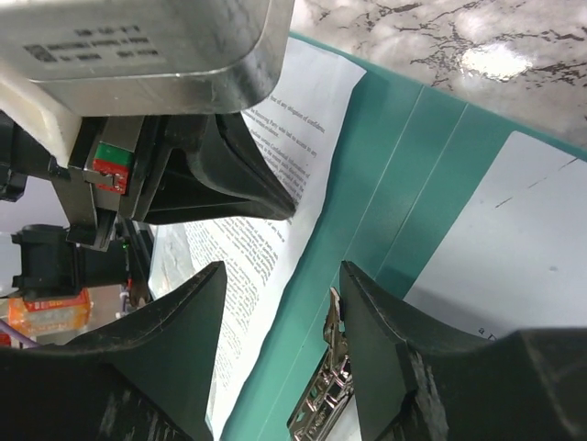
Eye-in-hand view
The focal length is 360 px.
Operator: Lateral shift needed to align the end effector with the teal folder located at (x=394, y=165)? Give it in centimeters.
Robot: right: 4.8 centimeters
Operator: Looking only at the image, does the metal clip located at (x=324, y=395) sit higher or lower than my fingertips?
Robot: lower
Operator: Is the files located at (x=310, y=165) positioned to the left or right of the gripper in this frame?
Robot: right
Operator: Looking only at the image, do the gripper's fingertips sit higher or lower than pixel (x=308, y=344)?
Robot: higher
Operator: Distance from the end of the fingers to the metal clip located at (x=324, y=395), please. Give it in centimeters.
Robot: about 7.0 centimeters
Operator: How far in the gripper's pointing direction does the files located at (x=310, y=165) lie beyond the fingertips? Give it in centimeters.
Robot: about 6.7 centimeters
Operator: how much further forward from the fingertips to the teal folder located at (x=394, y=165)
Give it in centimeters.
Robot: about 3.4 centimeters
